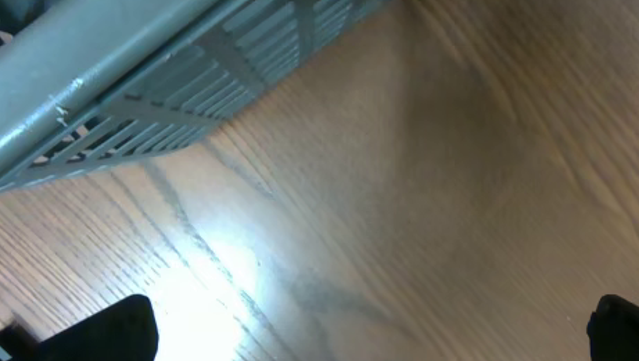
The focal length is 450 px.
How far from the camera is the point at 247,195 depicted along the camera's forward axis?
35.8 centimetres

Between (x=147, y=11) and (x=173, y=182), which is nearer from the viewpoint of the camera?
(x=147, y=11)

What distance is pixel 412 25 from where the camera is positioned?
352mm

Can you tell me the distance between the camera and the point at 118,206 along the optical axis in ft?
1.182

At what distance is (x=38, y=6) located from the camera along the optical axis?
0.346 m

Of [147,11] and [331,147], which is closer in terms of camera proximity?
[147,11]

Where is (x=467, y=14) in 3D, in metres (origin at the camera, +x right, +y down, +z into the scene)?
(0.121, -0.135, 0.351)

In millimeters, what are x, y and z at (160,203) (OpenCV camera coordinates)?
(-120, 17, 360)

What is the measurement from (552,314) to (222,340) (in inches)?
10.43

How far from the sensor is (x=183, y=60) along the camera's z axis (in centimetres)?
15.2

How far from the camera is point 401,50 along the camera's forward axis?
353 millimetres

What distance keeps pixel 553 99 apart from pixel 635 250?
0.145 m

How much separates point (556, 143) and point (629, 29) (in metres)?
0.118

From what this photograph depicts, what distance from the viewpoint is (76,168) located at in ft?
0.706

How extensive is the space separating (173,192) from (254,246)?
2.91 inches

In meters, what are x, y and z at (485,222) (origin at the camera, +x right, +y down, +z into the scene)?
(0.135, 0.034, 0.354)

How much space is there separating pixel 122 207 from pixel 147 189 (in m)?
0.023

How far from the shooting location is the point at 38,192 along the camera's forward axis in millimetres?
361

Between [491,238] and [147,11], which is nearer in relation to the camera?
[147,11]

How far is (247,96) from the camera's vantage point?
0.308 meters

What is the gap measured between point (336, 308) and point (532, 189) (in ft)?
0.610
